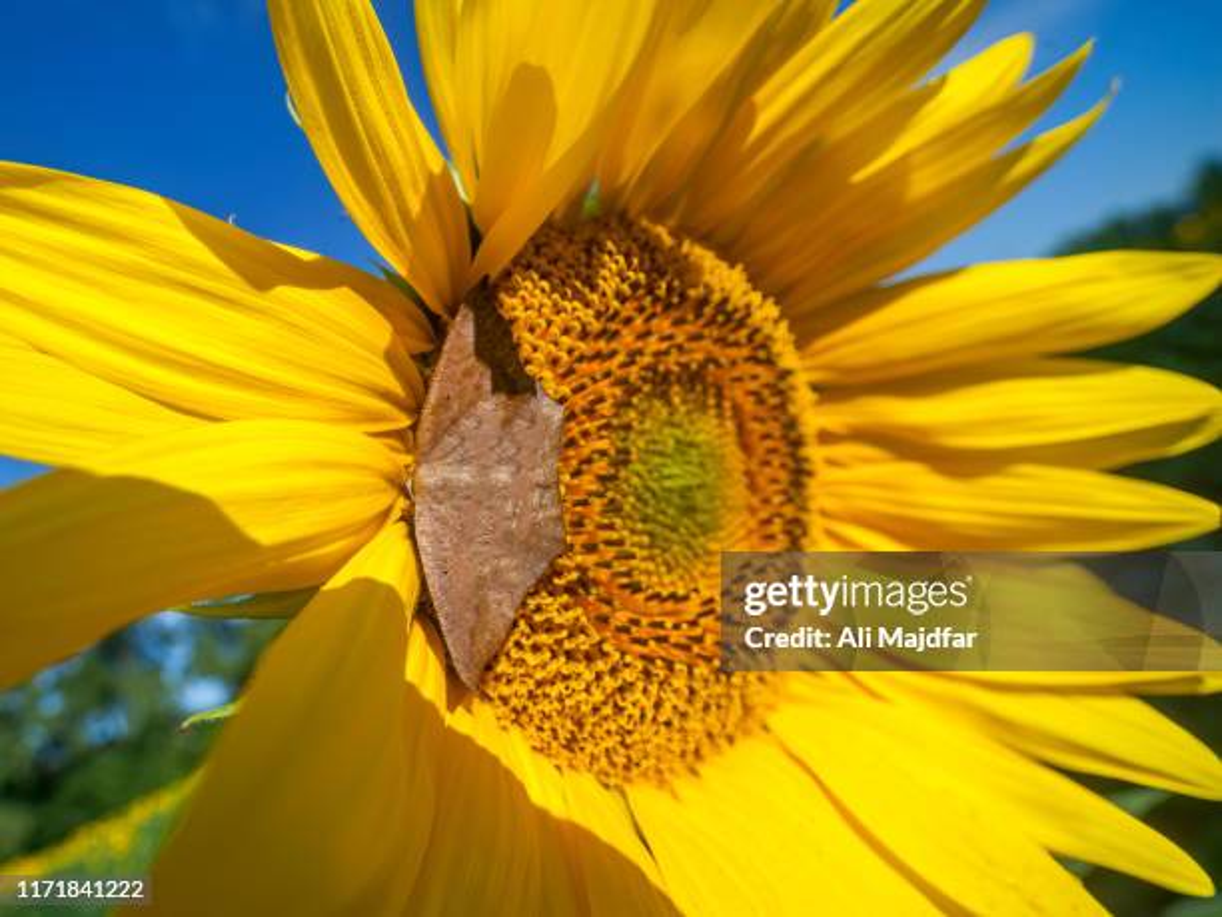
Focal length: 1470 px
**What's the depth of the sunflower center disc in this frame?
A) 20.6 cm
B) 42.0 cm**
A) 20.6 cm

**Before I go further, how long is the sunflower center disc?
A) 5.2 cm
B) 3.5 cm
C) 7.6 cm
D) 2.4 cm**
C) 7.6 cm

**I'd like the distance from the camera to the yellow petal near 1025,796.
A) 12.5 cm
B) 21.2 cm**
B) 21.2 cm

